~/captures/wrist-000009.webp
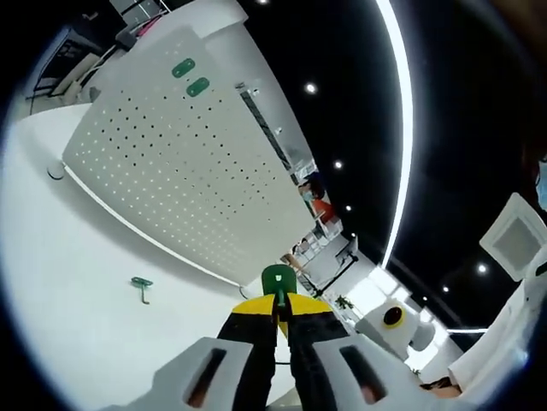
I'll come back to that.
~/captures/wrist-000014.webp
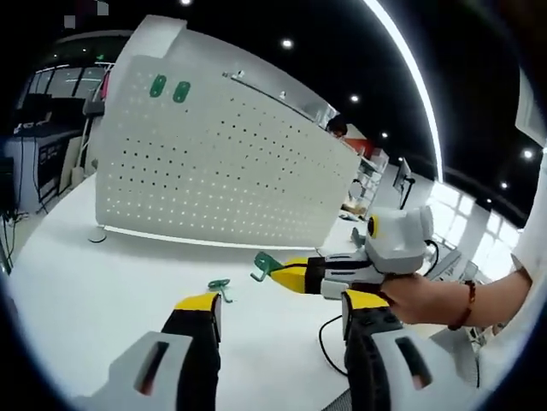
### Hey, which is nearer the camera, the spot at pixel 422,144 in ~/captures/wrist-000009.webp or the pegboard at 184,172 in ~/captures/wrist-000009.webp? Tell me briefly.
Looks like the pegboard at 184,172 in ~/captures/wrist-000009.webp.

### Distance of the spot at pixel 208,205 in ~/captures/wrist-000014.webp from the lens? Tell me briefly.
About 0.38 m from the camera.

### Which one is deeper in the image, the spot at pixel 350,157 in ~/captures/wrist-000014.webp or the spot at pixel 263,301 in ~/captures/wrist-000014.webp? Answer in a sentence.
The spot at pixel 350,157 in ~/captures/wrist-000014.webp sits farther back.

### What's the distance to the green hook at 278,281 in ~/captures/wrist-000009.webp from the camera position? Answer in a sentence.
It's about 0.12 m away.

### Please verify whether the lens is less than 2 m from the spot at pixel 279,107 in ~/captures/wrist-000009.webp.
no

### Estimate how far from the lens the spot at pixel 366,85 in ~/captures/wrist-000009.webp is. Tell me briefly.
Approximately 1.74 m.

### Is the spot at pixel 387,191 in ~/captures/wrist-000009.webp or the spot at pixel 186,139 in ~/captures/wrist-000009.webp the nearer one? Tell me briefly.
Looks like the spot at pixel 186,139 in ~/captures/wrist-000009.webp.

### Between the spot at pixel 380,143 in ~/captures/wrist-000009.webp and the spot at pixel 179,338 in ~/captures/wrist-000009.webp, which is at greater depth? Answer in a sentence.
The spot at pixel 380,143 in ~/captures/wrist-000009.webp is more distant.

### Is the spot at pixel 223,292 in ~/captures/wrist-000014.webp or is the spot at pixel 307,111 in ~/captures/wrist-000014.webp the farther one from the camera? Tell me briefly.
The spot at pixel 307,111 in ~/captures/wrist-000014.webp, I'd say.

